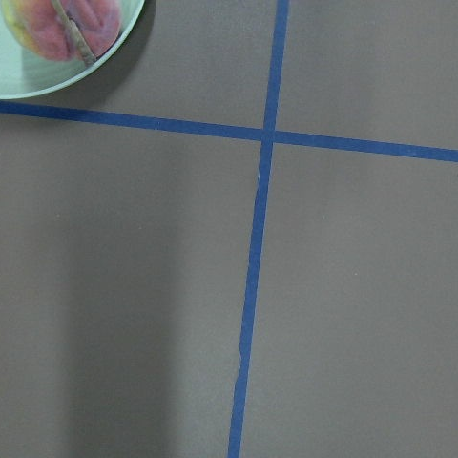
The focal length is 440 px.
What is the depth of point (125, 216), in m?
0.38
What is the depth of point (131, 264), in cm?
37.6
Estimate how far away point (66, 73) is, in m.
0.35
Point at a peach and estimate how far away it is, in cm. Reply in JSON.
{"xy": [58, 29], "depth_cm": 31.4}
